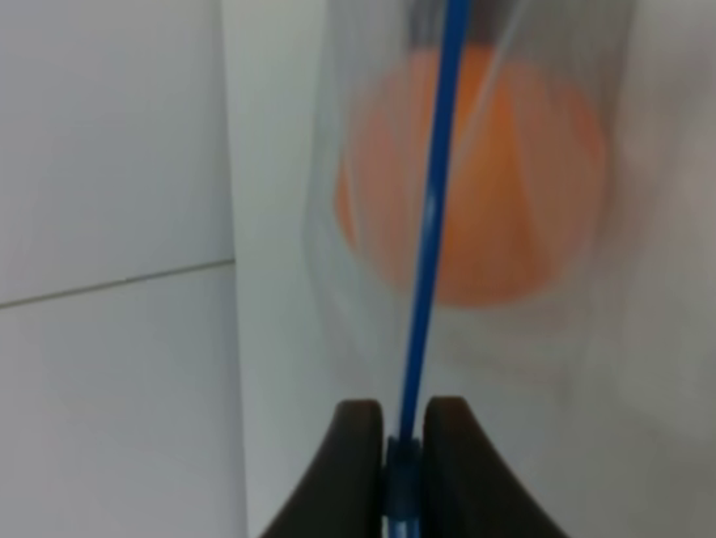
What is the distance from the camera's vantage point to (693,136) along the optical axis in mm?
230

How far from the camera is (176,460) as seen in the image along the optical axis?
0.59 m

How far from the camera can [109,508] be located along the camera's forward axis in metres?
0.58

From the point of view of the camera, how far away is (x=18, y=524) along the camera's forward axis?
55.0 centimetres

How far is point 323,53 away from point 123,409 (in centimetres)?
29.4

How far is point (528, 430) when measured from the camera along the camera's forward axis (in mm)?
338

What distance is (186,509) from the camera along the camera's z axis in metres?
0.61

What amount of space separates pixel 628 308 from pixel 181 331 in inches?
13.99

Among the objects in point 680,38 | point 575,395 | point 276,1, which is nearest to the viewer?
point 680,38

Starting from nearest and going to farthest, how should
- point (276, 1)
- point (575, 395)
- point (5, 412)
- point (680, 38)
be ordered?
1. point (680, 38)
2. point (575, 395)
3. point (276, 1)
4. point (5, 412)

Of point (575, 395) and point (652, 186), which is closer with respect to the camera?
point (652, 186)

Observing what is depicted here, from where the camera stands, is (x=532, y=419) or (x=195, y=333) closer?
(x=532, y=419)

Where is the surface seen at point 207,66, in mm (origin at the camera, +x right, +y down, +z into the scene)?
(-92, -124, 489)

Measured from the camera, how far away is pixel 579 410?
1.002 ft

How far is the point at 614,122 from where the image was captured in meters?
0.26

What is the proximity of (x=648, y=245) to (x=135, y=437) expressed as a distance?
0.42m

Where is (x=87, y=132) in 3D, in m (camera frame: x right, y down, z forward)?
(-0.158, -0.079, 0.469)

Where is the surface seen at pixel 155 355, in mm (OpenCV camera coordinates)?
(-138, 59, 549)

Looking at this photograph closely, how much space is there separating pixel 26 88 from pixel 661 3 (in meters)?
0.35

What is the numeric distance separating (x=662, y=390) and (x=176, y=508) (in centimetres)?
43.9

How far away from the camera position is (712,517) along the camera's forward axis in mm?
260

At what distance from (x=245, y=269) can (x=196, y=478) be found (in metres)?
0.17

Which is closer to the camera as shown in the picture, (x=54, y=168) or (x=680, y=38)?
(x=680, y=38)
